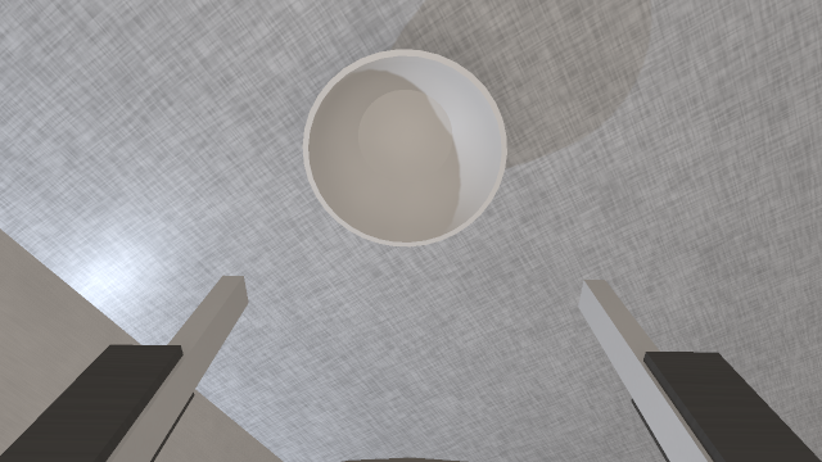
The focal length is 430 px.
Query: To aim the TCP right at the spot at column 446, row 362, is that up or down in the image?
Result: Down.
Query: Side offset from my fingertips to the bowl located at column 405, row 148?
Result: Left: 0.6 cm.
Query: How big a vertical shift, in the gripper's frame, aims the gripper at the bowl located at column 405, row 148?
Result: Up: 0.9 cm.
Query: From the wrist camera, does the spot at column 446, row 362 show up left or right of the gripper?
Result: Right.
Query: You're looking through the wrist camera. How would you move to aim straight at the spot at column 463, row 96?
Result: Right: 2.7 cm and up: 4.2 cm.
Query: What distance lies between the spot at column 520, row 100 and the tips of the gripper?
Result: Around 17.1 cm.
Query: By how much should the gripper move forward to bring its tips level with the bowl located at column 405, row 148?
Result: Around 15.0 cm.
